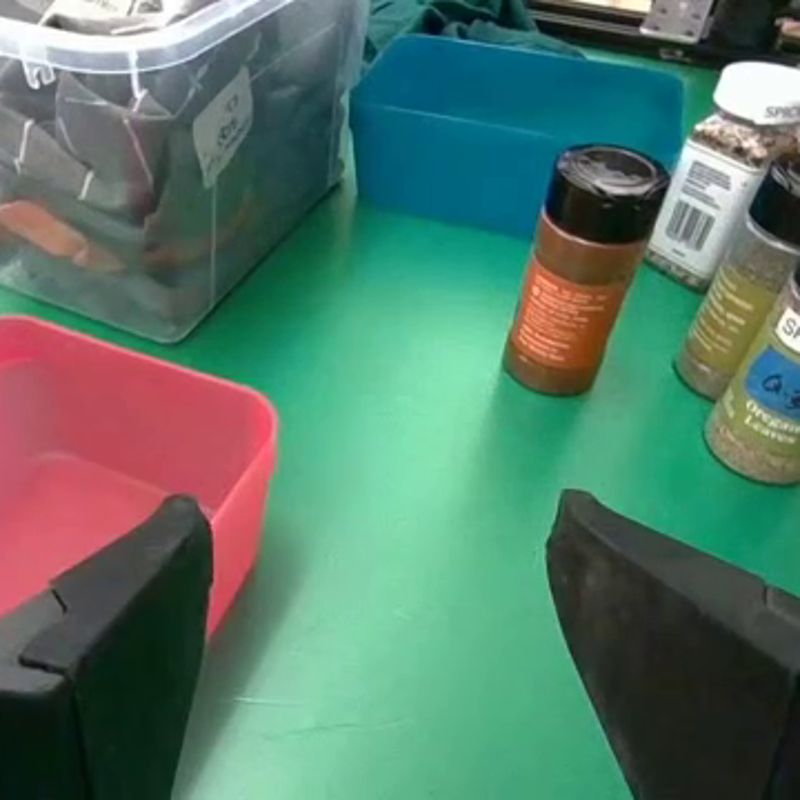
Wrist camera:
<question>In the camera frame, which vertical direction should the end effector take to avoid the dark lid @ (607, 178): down or up?
(A) down (B) up</question>
<answer>A</answer>
<question>In image coordinates, must the dark lid @ (607, 178) move up or down to reach the pink tray @ (30, 443)?
(A) up (B) down</question>
<answer>B</answer>
<question>Seen from the wrist camera, is moving the pink tray @ (30, 443) toward the dark lid @ (607, 178) a move to the right or to the left?
(A) right (B) left</question>
<answer>A</answer>
<question>Would a 9 cm advance along the gripper axis move the fingertips beyond the level of the dark lid @ (607, 178)?
(A) Yes (B) No</question>
<answer>B</answer>
